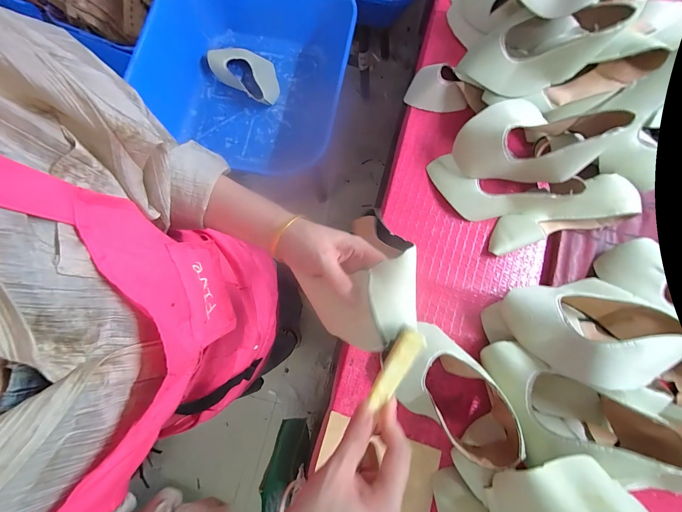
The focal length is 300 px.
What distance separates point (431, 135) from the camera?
2.046 ft

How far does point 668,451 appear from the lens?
1.225 feet

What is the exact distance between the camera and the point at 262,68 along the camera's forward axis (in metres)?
0.92

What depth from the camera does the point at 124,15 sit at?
1.29m

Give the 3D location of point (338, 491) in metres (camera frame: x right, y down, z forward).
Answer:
(-0.001, 0.159, 0.201)

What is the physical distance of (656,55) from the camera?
46.9 centimetres

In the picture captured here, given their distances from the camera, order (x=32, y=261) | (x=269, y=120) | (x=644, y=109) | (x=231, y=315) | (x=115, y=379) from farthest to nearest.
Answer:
1. (x=269, y=120)
2. (x=644, y=109)
3. (x=231, y=315)
4. (x=115, y=379)
5. (x=32, y=261)

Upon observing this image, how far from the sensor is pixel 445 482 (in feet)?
1.59

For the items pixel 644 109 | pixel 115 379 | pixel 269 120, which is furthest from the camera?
pixel 269 120

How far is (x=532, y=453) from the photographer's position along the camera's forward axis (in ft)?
1.34

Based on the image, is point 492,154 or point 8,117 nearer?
point 8,117

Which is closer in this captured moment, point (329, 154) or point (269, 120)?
point (269, 120)

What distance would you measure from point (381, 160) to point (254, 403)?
1.23 meters

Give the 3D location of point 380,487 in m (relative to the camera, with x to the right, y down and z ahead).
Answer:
(0.027, 0.158, 0.203)

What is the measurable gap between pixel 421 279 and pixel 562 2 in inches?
19.48

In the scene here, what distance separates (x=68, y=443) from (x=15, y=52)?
0.23 meters

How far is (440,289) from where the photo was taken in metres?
0.56

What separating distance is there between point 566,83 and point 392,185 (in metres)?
0.35

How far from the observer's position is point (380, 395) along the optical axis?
9.27 inches

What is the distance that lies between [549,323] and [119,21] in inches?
77.75

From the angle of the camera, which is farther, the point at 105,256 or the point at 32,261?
the point at 105,256

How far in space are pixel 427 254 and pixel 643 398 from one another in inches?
14.21

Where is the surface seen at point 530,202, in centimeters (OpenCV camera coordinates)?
(34.2, -9.6, 53.7)
